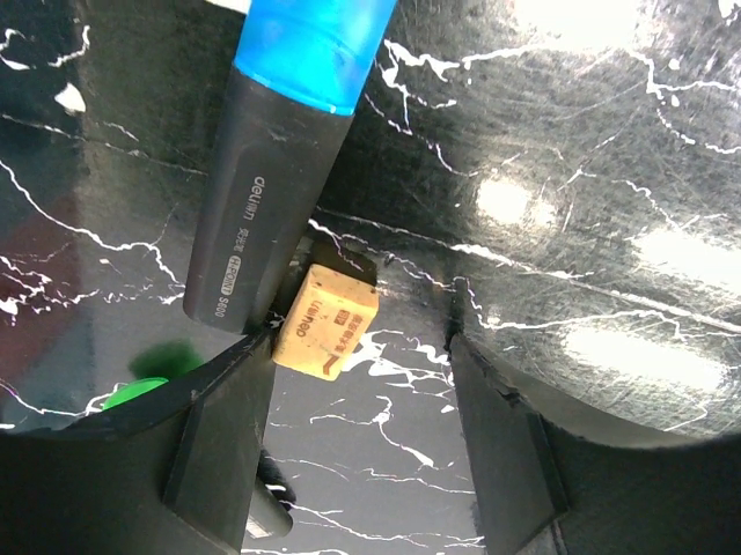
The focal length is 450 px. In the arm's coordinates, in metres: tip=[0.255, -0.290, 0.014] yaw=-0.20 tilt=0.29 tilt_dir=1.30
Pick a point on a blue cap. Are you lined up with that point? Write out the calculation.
Blue cap: at (315, 52)
Where the gripper would land: (366, 335)
Offset right in the picture ≈ -0.010 m
Offset up in the picture ≈ 0.088 m
Picture right, in the arm's axes = (cos(yaw), sin(yaw)) = (cos(-0.20), sin(-0.20)) = (0.980, -0.199)
Picture up, in the arm's axes = (-sin(yaw), cos(yaw)) = (0.199, 0.980)
Move = offset right · picture right + offset up · picture up = -0.010 · (0.980, -0.199) + 0.088 · (0.199, 0.980) = (0.008, 0.088) m
Goal = tip + move = (0.255, -0.290) + (0.008, 0.088) = (0.263, -0.202) m
Distance to move = √(0.008² + 0.088²) = 0.088 m
Lined up (within 0.02 m)? 0.088 ≥ 0.02, so no
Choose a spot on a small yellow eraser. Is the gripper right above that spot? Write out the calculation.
Small yellow eraser: at (324, 320)
Where the gripper would land: (366, 335)
Offset right in the picture ≈ -0.012 m
Offset up in the picture ≈ 0.017 m
Picture right, in the arm's axes = (cos(yaw), sin(yaw)) = (cos(-0.20), sin(-0.20)) = (0.980, -0.199)
Picture up, in the arm's axes = (-sin(yaw), cos(yaw)) = (0.199, 0.980)
Move = offset right · picture right + offset up · picture up = -0.012 · (0.980, -0.199) + 0.017 · (0.199, 0.980) = (-0.008, 0.019) m
Goal = tip + move = (0.255, -0.290) + (-0.008, 0.019) = (0.247, -0.271) m
Distance to move = √((-0.008)² + 0.019²) = 0.021 m
Lined up (within 0.02 m)? 0.021 ≥ 0.02, so no
